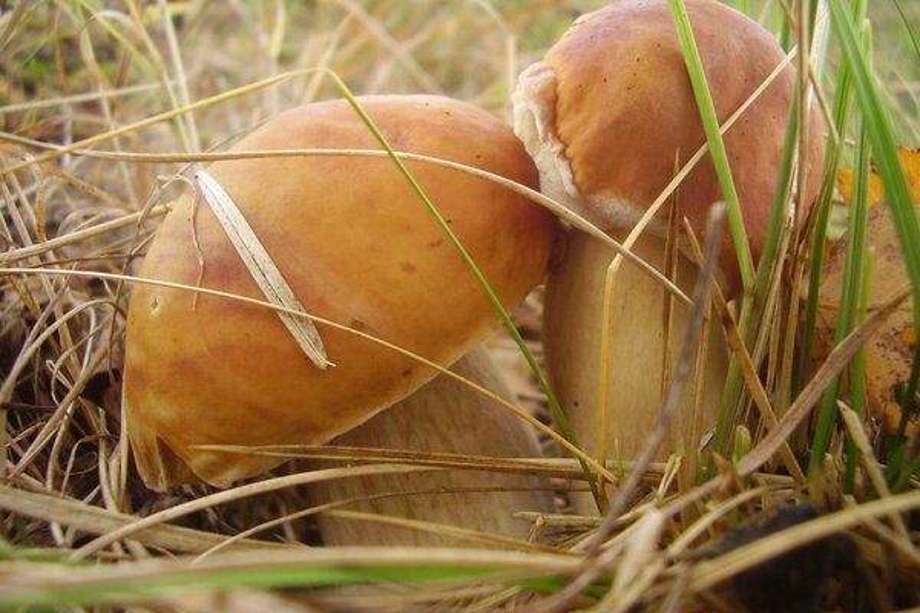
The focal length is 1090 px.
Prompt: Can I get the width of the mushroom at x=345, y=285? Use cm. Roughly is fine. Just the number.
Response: 8

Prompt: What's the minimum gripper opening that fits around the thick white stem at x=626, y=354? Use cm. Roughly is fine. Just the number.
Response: 3

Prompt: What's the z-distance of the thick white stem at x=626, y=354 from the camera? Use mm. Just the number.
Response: 198

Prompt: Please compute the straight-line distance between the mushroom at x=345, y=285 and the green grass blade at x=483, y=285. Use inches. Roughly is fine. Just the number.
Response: 1

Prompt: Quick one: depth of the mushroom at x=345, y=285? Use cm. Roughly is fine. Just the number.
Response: 18

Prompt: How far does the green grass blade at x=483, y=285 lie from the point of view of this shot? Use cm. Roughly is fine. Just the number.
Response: 18

